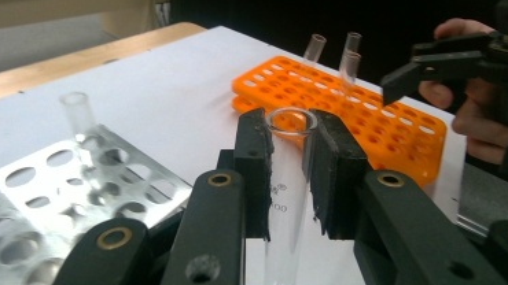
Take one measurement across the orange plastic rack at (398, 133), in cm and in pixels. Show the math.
True size: about 24.1 cm
Edge pixels: (241, 75), (439, 156)
Apparent size = sqrt((439 - 241)^2 + (156 - 75)^2) = 214 px
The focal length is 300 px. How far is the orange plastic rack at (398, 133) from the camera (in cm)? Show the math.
Depth = focal length * true size / apparent size = 300 * 24.1 / 214 = 33.8 cm
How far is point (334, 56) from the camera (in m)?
1.16
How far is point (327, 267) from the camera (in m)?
0.24
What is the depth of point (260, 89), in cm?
36.3
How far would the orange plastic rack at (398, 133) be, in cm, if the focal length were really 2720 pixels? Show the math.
Depth = focal length * true size / apparent size = 2720 * 24.1 / 214 = 306.3 cm
